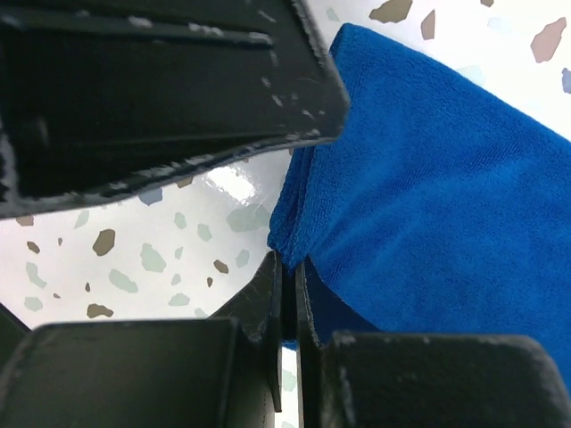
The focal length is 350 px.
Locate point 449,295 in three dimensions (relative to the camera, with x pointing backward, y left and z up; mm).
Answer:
(-176, -79, -38)

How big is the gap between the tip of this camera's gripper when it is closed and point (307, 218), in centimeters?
2.0

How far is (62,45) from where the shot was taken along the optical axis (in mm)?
48

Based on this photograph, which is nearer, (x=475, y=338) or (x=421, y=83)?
(x=475, y=338)

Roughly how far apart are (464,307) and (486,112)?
0.094m

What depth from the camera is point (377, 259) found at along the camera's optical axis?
6.92 inches

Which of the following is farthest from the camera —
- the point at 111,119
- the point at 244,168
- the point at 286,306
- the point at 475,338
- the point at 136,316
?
the point at 136,316

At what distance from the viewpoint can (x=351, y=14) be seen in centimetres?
17.5

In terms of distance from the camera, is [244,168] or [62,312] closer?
[244,168]

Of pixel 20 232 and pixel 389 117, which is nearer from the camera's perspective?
pixel 389 117

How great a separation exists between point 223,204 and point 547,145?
164 mm

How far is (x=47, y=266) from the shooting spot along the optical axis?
0.751 feet

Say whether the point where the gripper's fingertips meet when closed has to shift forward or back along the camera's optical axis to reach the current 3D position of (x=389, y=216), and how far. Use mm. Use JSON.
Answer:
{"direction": "forward", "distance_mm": 23}

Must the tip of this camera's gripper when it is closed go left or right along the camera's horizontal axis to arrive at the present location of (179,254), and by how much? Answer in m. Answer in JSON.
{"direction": "left", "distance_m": 0.067}

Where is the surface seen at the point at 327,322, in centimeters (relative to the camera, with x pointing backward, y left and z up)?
(-7.7, -0.8, -2.3)

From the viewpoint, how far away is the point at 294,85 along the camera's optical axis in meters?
0.080

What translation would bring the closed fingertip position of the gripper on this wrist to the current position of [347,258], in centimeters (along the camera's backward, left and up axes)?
(-2.6, -2.9, -0.1)

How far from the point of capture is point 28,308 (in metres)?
0.237

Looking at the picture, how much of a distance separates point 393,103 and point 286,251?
0.087m

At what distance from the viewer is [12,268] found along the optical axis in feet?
0.767

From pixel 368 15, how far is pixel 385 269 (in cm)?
12.8

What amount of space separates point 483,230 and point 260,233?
11.5cm

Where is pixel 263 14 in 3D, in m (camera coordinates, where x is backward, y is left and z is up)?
(-0.067, 0.006, 0.040)

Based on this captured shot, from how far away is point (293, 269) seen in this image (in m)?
0.123

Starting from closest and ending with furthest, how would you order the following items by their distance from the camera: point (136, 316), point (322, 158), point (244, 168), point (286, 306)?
point (286, 306), point (322, 158), point (244, 168), point (136, 316)

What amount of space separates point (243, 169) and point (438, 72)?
0.357 feet

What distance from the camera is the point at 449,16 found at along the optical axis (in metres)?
0.168
